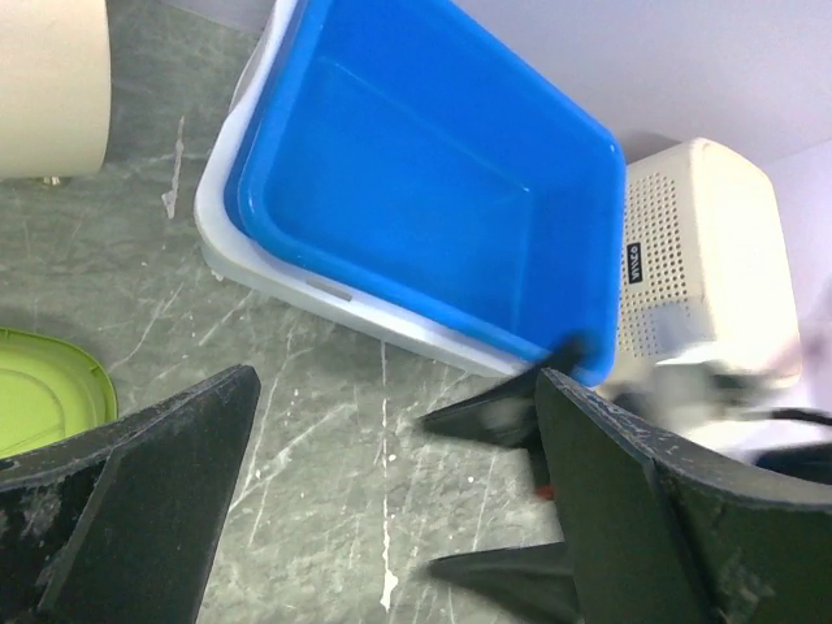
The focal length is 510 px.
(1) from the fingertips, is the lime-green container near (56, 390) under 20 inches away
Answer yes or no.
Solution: yes
